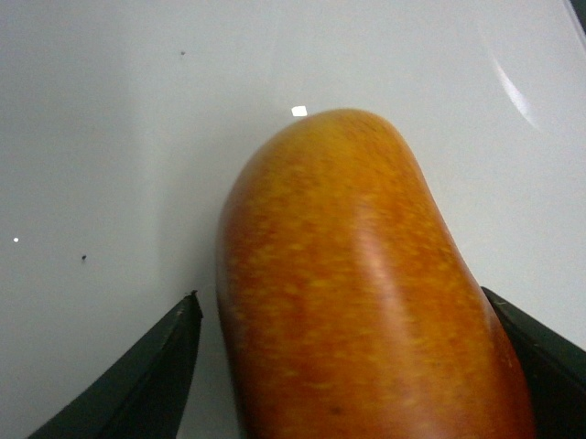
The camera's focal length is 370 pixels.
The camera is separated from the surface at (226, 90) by 121 millimetres.
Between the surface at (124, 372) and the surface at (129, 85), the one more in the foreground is the surface at (124, 372).
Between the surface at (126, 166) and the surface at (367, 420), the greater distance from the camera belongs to the surface at (126, 166).
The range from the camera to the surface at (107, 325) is 98 millimetres.
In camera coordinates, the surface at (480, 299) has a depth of 73 millimetres.
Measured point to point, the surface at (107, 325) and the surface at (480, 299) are 92 millimetres apart.
